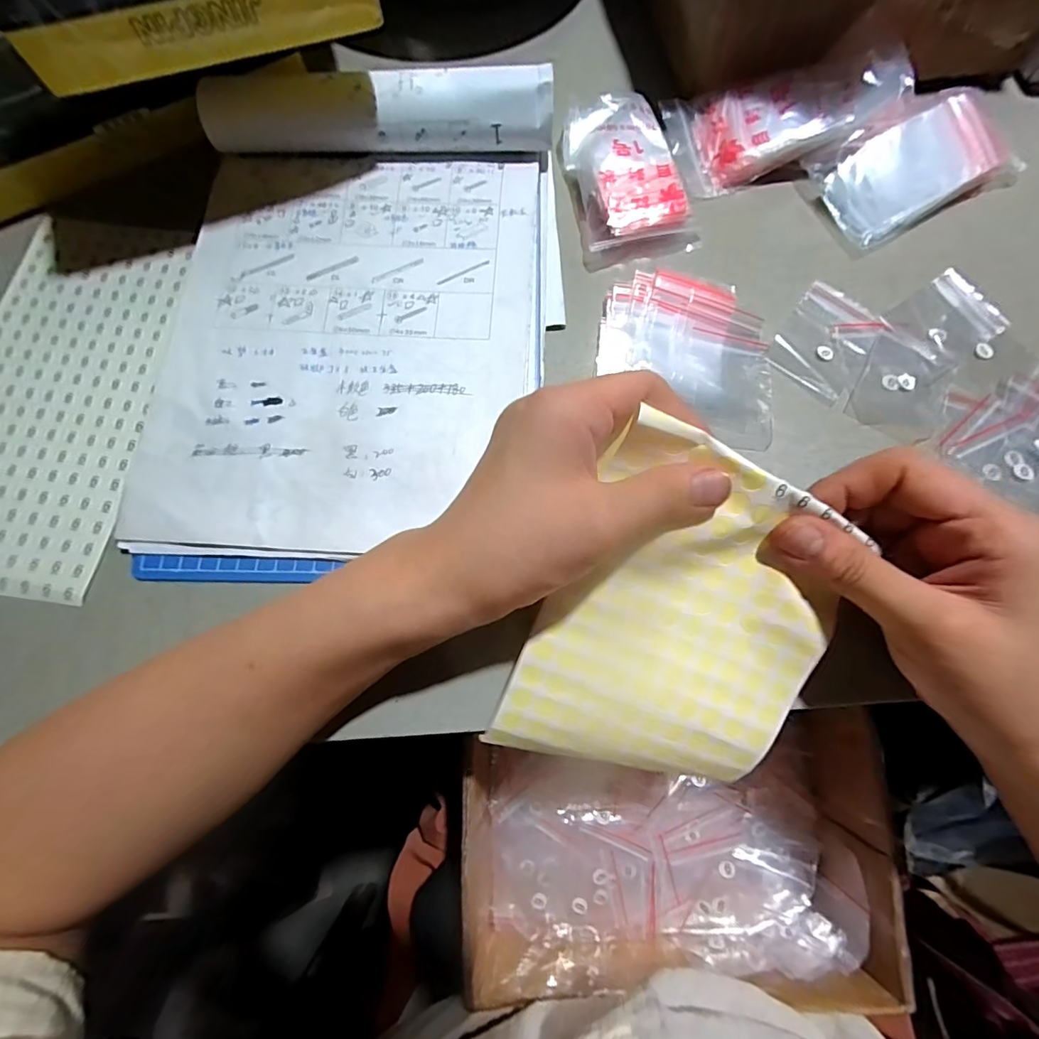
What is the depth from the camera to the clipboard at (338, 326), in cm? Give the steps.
Edge pixels: (302, 68), (302, 580)
True span parallel to the image plane: about 29.2 cm
Apparent span = 580 - 68 = 512 px
Focal length: about 480 px
Distance from the camera = focal length * true span / apparent span = 480 * 29.2 / 512 = 27.4 cm
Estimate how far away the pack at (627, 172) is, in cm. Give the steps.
Edge pixels: (604, 94), (646, 259)
True span parallel to the image plane: about 10.9 cm
Apparent span = sqrt((646 - 604)^2 + (259 - 94)^2) = 170 px
Distance from the camera = focal length * true span / apparent span = 480 * 10.9 / 170 = 30.8 cm
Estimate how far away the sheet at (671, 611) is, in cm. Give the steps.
Edge pixels: (679, 419), (527, 751)
True span parallel to the image plane: about 16.6 cm
Apparent span = sqrt((679 - 527)^2 + (751 - 419)^2) = 365 px
Distance from the camera = focal length * true span / apparent span = 480 * 16.6 / 365 = 21.8 cm
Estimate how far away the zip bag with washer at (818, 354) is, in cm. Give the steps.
Edge pixels: (857, 301), (802, 387)
True span parallel to the image plane: about 6.2 cm
Apparent span = sqrt((857 - 802)^2 + (387 - 301)^2) = 102 px
Distance from the camera = focal length * true span / apparent span = 480 * 6.2 / 102 = 29.2 cm
